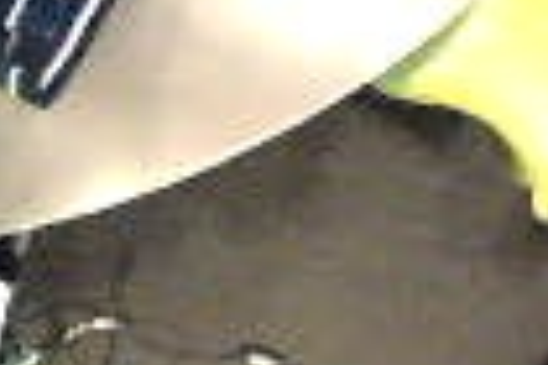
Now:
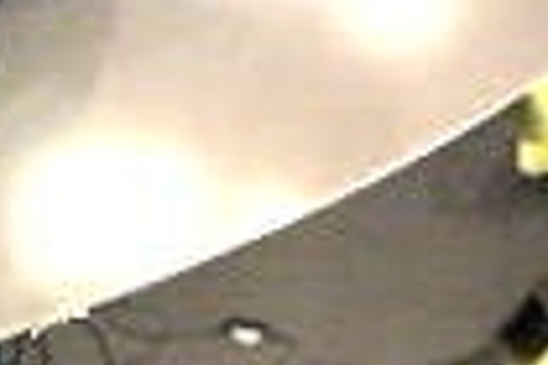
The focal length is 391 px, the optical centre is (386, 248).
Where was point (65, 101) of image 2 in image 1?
[52, 114]
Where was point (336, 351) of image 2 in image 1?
out of view
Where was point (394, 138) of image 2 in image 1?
[217, 136]
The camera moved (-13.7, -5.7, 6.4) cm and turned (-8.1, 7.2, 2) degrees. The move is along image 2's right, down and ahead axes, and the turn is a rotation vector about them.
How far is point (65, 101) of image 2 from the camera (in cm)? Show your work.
In image 1: (52, 114)
Lens distortion: too large to triangulate
Depth by eye ≈ 7.0 cm
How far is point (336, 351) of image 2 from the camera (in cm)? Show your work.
In image 1: out of view, so can't triangulate
Depth by eye ≈ 165.6 cm
